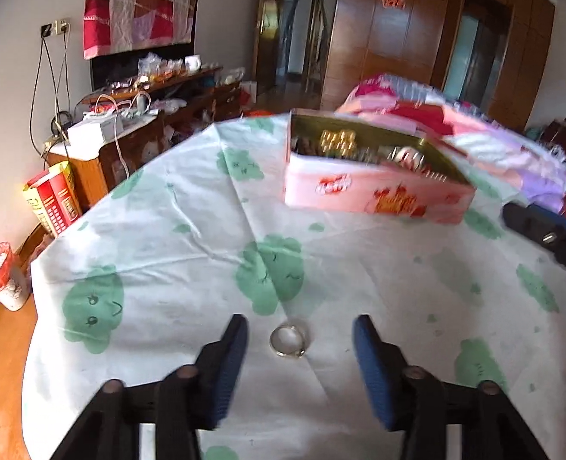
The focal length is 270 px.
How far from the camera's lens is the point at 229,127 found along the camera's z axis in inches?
13.81

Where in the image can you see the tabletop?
(193,223)

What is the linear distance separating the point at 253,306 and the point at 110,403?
10.7 centimetres

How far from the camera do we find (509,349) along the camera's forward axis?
12.9cm

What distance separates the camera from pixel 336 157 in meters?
0.291

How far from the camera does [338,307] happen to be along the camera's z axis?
159 mm

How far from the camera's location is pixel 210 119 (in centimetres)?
168.1

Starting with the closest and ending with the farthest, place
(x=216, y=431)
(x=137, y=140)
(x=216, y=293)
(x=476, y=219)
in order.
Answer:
1. (x=216, y=431)
2. (x=216, y=293)
3. (x=476, y=219)
4. (x=137, y=140)

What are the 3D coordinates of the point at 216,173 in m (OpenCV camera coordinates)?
(-0.068, -0.058, 0.262)

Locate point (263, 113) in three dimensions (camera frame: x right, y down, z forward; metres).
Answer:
(-0.197, -1.143, 2.409)

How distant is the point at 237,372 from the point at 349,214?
18.0cm

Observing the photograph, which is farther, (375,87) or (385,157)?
(375,87)

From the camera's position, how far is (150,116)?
1038 millimetres

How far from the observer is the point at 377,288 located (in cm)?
17.1

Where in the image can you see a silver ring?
(288, 340)

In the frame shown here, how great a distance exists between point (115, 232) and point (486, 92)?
364.2 centimetres

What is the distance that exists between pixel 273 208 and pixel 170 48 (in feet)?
5.739

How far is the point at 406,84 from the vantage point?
54.99 inches

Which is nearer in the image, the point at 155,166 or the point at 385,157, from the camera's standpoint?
the point at 155,166
